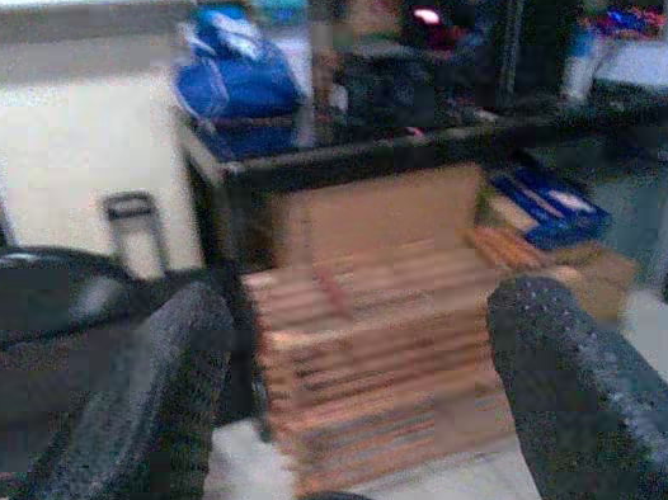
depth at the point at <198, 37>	45.1 in.
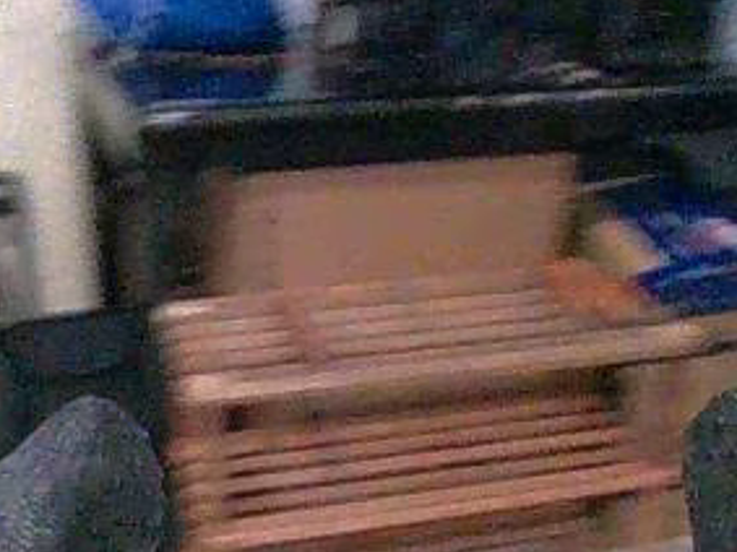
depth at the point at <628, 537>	51.1 in.
